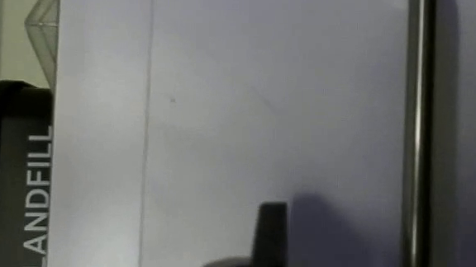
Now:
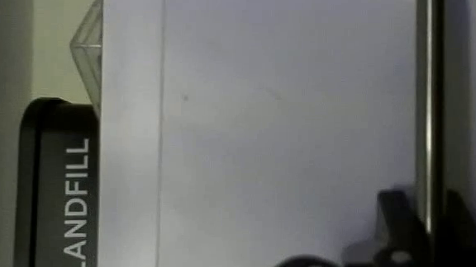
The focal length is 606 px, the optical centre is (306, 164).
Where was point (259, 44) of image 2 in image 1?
[234, 25]
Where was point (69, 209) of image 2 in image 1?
[29, 201]
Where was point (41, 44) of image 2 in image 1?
[11, 24]
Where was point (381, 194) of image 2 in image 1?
moved
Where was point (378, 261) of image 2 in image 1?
on the gripper
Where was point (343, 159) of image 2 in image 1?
[326, 161]
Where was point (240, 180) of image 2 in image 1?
[208, 181]
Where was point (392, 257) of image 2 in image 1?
on the gripper
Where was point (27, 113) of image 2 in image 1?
out of view
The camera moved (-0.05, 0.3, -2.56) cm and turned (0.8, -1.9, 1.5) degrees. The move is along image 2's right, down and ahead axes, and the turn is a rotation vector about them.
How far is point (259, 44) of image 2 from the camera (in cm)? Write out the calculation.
Match in image 1: (234, 25)
Lens distortion: small
Corrected for the turn = (234, 25) rotated by (-0.8, 1.9, -1.5) degrees = (251, 36)
Disparity in x = 251 − 259 = -8 px, too small to triangulate
Estimated depth ≈ 20.6 cm
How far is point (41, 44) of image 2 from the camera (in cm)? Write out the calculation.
Match in image 1: (11, 24)
Lens distortion: small
Corrected for the turn = (11, 24) rotated by (-0.8, 1.9, -1.5) degrees = (33, 42)
Disparity in x = 33 − 41 = -8 px, too small to triangulate
Estimated depth ≈ 90.8 cm
